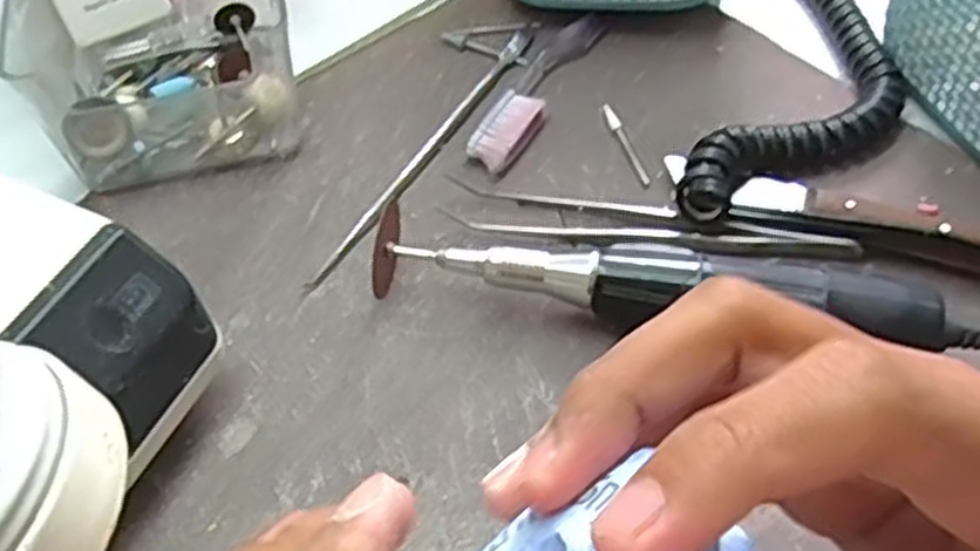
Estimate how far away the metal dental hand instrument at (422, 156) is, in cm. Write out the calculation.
Opposite edges: (536, 23), (313, 290)
Real size ~ 13.6 cm
Apparent size = sqrt((536 - 313)**2 + (290 - 23)**2) = 348 px
Focal length ~ 930 px
Depth = focal length * real size / apparent size = 930 * 13.6 / 348 = 36.3 cm
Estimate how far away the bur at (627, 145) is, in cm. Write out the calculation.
Opposite edges: (603, 104), (646, 187)
Real size ~ 3.6 cm
Apparent size = sqrt((646 - 603)**2 + (187 - 104)**2) = 93 px
Depth = focal length * real size / apparent size = 930 * 3.6 / 93 = 36.0 cm
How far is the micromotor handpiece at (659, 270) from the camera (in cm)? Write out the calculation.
Opposite edges: (372, 249), (946, 315)
Real size ~ 18.8 cm
Apparent size = sqrt((946 - 372)**2 + (315 - 249)**2) = 578 px
Depth = focal length * real size / apparent size = 930 * 18.8 / 578 = 30.2 cm
